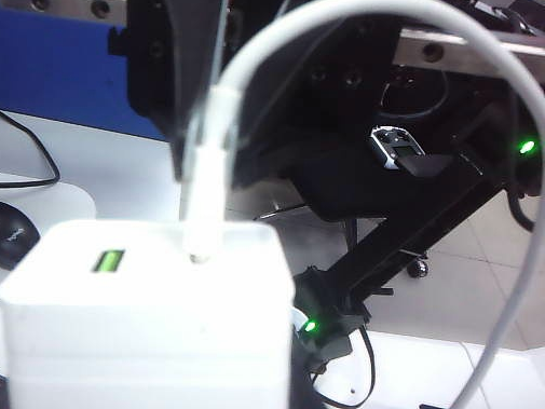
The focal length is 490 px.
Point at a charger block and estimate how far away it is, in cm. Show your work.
Position in the image: (119, 323)
Edges: (3, 314), (290, 314)
Size in pixels = 290 - 3 = 287 px
Physical size ≈ 4.1 cm
Distance = focal length · physical size / size in pixels = 490 · 4.1 / 287 = 7.0 cm
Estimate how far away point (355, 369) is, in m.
0.600
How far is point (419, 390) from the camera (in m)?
0.601
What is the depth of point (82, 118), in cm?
80.6
